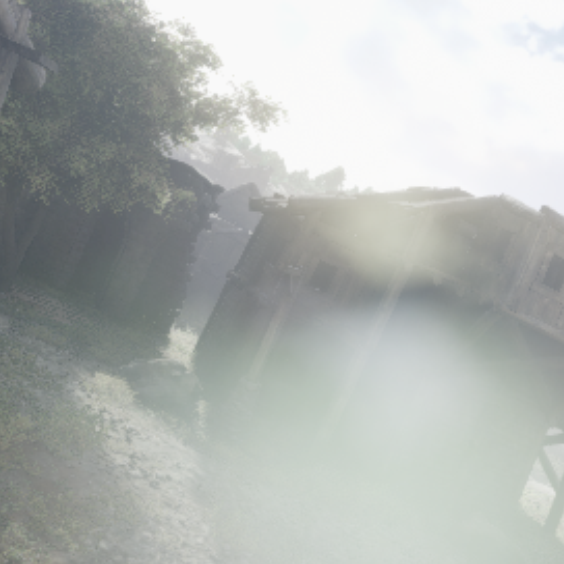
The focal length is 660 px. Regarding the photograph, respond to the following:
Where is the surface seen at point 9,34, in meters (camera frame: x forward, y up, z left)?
(9.81, 3.33, 3.55)

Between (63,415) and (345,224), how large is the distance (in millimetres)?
14486

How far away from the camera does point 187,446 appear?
55.0ft

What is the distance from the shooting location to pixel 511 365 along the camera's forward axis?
63.6 feet

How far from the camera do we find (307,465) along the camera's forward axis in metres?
19.5

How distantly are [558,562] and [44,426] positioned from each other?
1561cm

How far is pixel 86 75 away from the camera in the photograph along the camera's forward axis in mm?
20721

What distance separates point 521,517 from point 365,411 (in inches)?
278

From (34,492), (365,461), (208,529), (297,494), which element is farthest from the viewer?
(365,461)

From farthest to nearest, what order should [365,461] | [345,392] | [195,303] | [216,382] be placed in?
[195,303] > [216,382] > [365,461] > [345,392]

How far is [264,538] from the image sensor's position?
14.2 m

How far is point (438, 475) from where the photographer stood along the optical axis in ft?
67.0

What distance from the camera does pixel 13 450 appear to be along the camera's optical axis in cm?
1255

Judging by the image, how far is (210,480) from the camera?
1527cm

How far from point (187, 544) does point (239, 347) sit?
1125cm

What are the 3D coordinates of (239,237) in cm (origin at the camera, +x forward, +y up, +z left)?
(4241, 274, 229)

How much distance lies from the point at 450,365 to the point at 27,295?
48.1 ft

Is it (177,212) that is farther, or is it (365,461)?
(177,212)

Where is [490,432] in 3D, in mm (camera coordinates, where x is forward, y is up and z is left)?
(20697, -4913, -6853)

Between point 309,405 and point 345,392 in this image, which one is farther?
point 309,405

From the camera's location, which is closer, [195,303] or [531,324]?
[531,324]

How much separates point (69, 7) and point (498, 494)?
1980 cm

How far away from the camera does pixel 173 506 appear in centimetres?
1342
